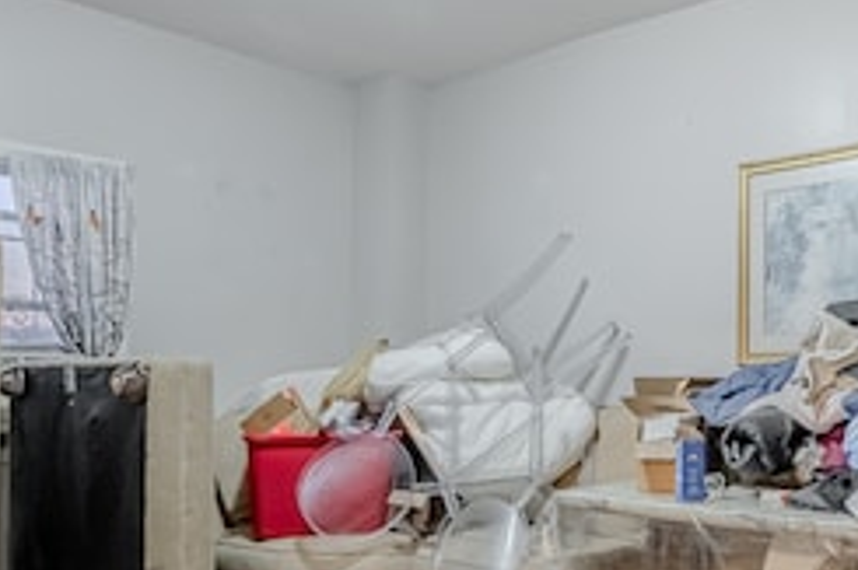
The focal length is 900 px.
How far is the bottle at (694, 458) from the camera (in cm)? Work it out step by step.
Opposite edges: (692, 424), (692, 502)
Real size ≈ 23.9 cm
Size in the image = 502 - 424 = 78 px
Distance = focal length · real size / size in the image = 900 · 23.9 / 78 = 275.8 cm
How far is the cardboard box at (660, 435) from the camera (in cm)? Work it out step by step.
Opposite edges: (684, 376), (644, 491)
Real size ≈ 40.2 cm
Size in the image = √((684 - 644)² + (491 - 376)²) = 122 px
Distance = focal length · real size / size in the image = 900 · 40.2 / 122 = 296.6 cm
